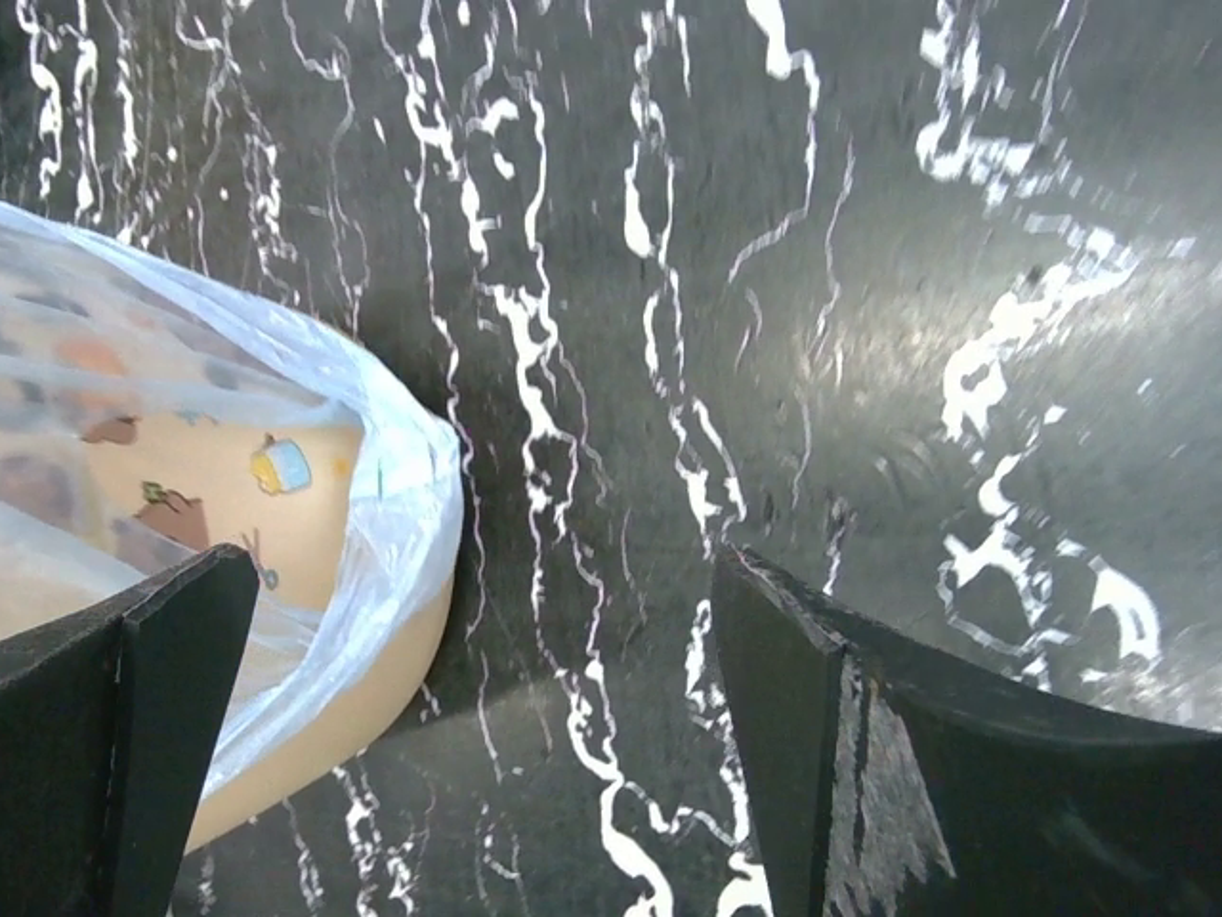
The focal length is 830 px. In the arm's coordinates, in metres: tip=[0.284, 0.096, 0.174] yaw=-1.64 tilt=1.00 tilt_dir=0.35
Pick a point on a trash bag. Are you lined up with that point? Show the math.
Trash bag: pixel (20, 415)
Going straight down, the gripper lands at: (741, 518)
Offset right in the image: about -0.109 m
Offset up in the image: about 0.030 m
Image right, in the arm's axes = (cos(yaw), sin(yaw)) = (cos(-1.64), sin(-1.64)) = (-0.069, -0.998)
Image up, in the arm's axes = (-sin(yaw), cos(yaw)) = (0.998, -0.069)
Move = offset right * image right + offset up * image up = -0.109 * (-0.069, -0.998) + 0.030 * (0.998, -0.069) = (0.037, 0.107) m
Target = tip + move = (0.284, 0.096) + (0.037, 0.107) = (0.321, 0.203) m
Length of the move = sqrt(0.037^2 + 0.107^2) = 0.113 m
Lined up (within 0.02 m)? 0.113 >= 0.02, so no
